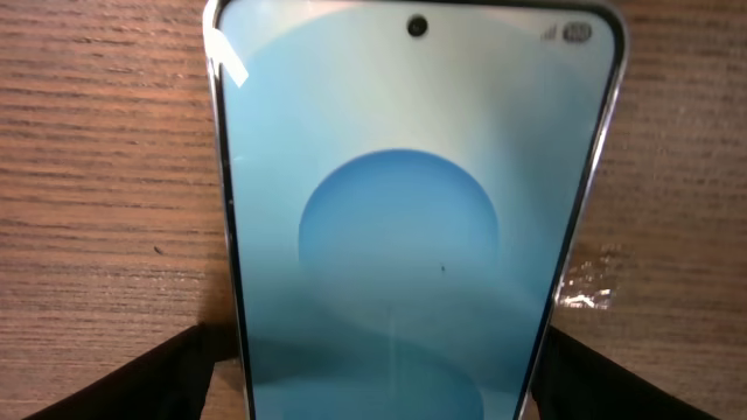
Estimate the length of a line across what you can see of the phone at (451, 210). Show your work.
Real size ~ 7.2 cm
Edges: (225, 210), (580, 210)
Size in pixels = 580 - 225 = 355 px
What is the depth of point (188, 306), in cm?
9.4
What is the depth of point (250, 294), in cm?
8.0
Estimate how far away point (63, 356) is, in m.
0.100
